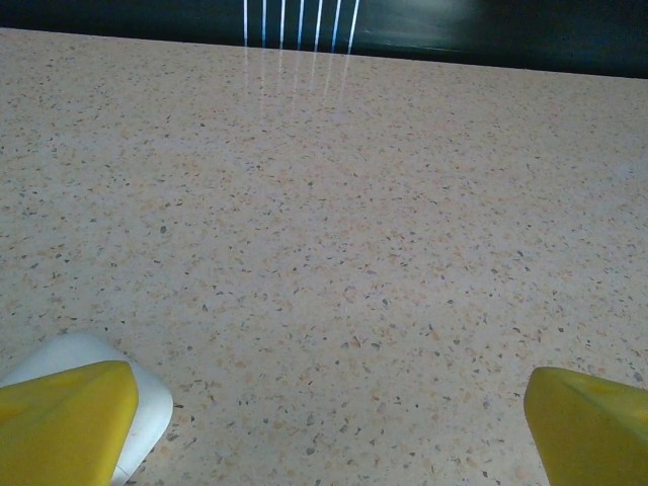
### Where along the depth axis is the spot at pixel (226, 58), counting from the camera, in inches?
The depth is 14.3 in.

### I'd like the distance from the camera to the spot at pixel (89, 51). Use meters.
It's 0.340 m away.

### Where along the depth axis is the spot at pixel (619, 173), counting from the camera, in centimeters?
Close to 31.9 cm.

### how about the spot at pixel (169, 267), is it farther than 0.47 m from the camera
nope

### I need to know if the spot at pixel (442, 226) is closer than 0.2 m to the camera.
nope

